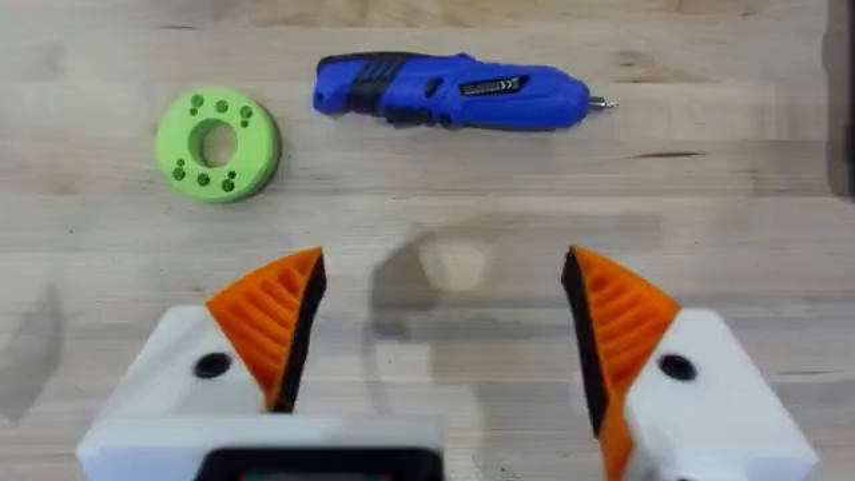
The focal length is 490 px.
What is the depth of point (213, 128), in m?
0.39
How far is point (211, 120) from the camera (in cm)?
37.6
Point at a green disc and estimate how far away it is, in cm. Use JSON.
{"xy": [209, 107], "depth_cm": 37.3}
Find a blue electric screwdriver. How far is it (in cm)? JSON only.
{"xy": [417, 88], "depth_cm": 35.4}
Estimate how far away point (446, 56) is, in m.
0.39
